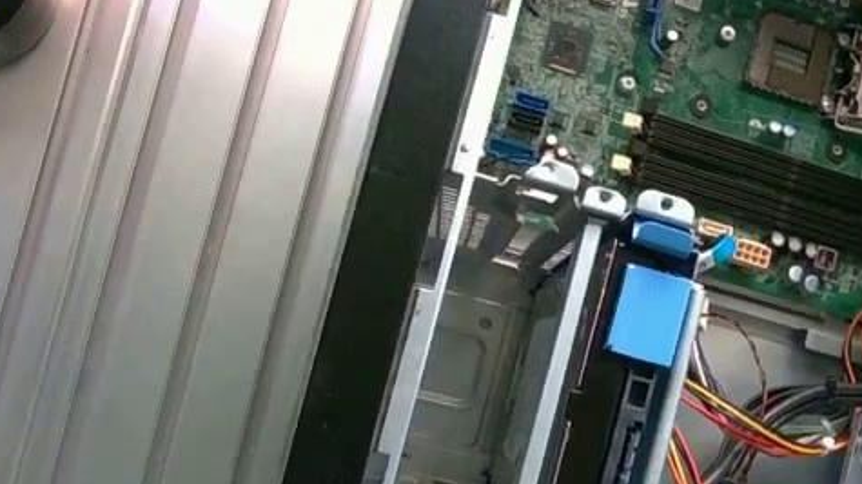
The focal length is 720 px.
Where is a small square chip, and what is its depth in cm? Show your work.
Pixel: (568, 42)
Opposite edges: (561, 72), (573, 26)
Size in pixels = √((573 − 561)² + (72 − 26)²) = 48 px
Actual size ≈ 2.3 cm
Distance = focal length × actual size / size in pixels = 720 × 2.3 / 48 = 34.5 cm
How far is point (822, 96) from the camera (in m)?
0.359
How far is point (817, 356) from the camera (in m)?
0.375
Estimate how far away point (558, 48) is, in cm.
34.4
